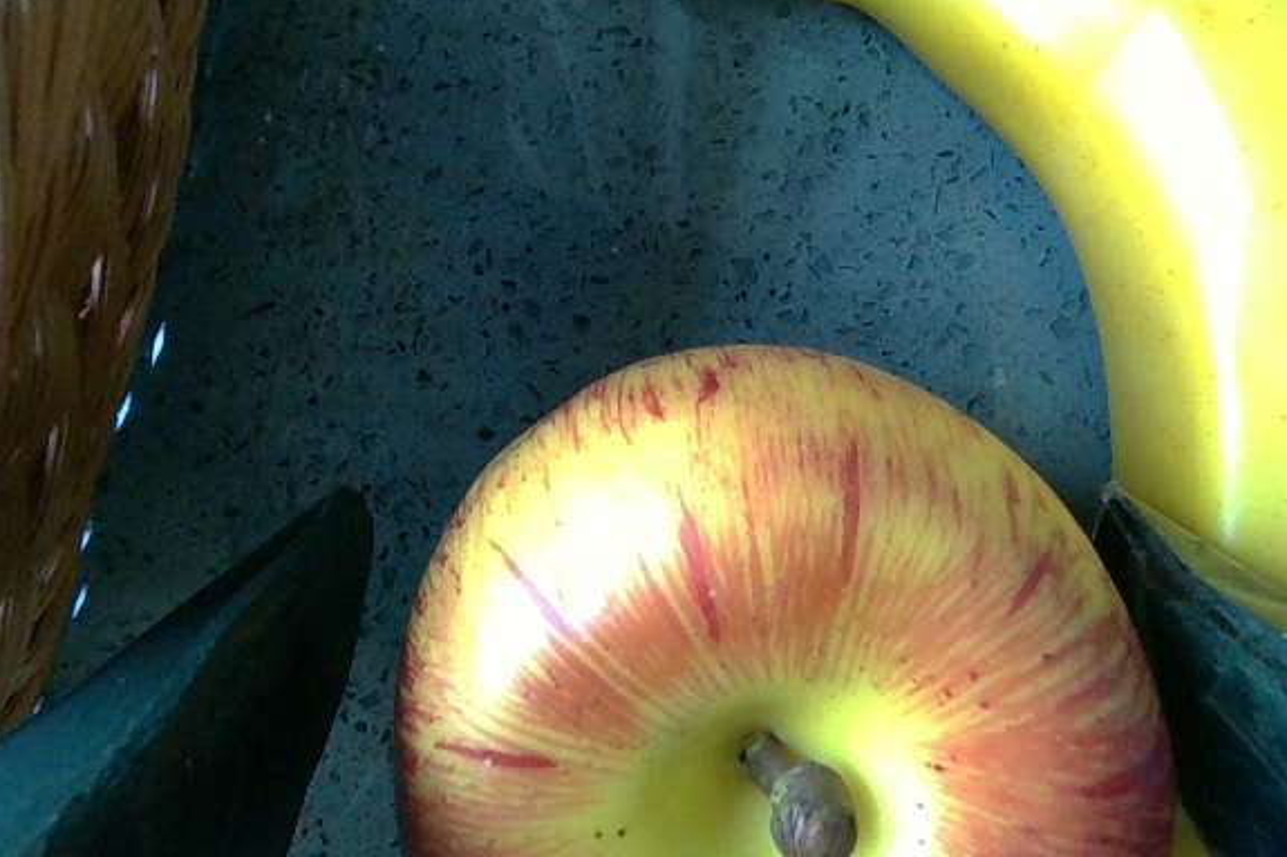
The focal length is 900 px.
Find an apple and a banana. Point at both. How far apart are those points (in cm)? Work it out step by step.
Apple: pixel (762, 556), depth: about 6.8 cm
Banana: pixel (1149, 39), depth: about 10.3 cm
Gap in the image plane: about 7.1 cm
Depth gap = 10.3 - 6.8 = 3.5 cm
Distance = sqrt(gap in the image plane^2 + depth gap^2) = sqrt(7.1^2 + 3.5^2) = 7.9 cm
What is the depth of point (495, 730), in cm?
6.9
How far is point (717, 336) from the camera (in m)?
0.134
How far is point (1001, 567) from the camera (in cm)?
6.9
